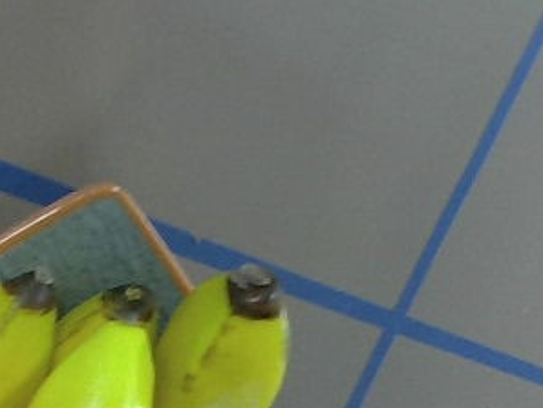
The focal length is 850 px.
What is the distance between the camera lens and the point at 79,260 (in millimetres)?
249

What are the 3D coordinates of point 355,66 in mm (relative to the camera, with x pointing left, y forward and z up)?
(-36, 360, 58)

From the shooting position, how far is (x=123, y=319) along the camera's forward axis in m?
0.241

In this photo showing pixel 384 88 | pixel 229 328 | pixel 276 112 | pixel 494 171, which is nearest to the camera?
pixel 229 328

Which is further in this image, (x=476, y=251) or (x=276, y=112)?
(x=476, y=251)

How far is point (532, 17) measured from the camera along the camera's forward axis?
1.358 ft

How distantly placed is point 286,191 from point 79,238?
0.134 metres

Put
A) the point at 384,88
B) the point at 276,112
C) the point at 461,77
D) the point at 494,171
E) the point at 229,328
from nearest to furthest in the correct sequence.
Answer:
the point at 229,328
the point at 276,112
the point at 384,88
the point at 461,77
the point at 494,171

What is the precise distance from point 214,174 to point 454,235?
15.2 cm

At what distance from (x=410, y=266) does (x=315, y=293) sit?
5.8 centimetres

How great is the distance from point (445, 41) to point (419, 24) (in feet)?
0.062

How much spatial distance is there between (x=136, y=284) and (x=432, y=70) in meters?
0.188

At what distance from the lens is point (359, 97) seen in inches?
14.45

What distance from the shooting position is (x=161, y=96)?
31.1 centimetres

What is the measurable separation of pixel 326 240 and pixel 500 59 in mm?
123

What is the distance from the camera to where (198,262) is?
1.139 ft

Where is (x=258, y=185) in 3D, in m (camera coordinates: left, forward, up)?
(0.005, 0.352, 0.008)

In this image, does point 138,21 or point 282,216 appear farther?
point 282,216

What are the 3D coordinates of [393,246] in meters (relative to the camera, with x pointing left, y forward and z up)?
(-0.058, 0.411, -0.020)

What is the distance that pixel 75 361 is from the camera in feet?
0.744

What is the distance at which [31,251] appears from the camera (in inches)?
9.34

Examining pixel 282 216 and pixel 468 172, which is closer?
pixel 282 216

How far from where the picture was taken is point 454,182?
0.421 m
